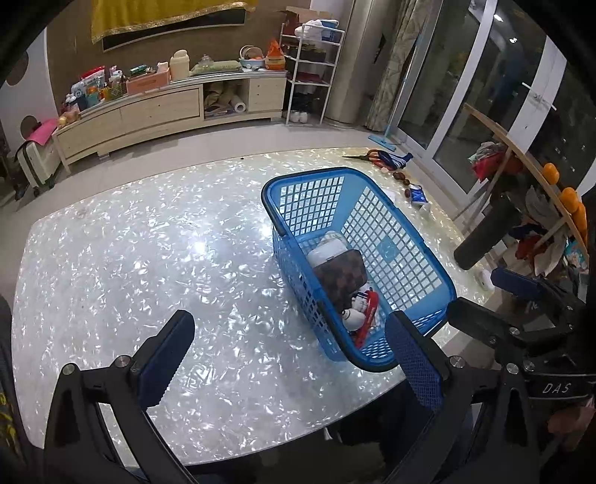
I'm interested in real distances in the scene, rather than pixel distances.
| Euclidean the spot at pixel x=313, y=359–the spot at pixel x=244, y=237 | 24.6cm |
| 3D dist the spot at pixel x=124, y=134 to the spot at pixel x=303, y=79 | 137.1cm |
| the spot at pixel x=129, y=318/the spot at pixel x=136, y=130 farther from lens | the spot at pixel x=136, y=130 |
| lens-to-spot at pixel x=244, y=237 distance | 41.7cm |
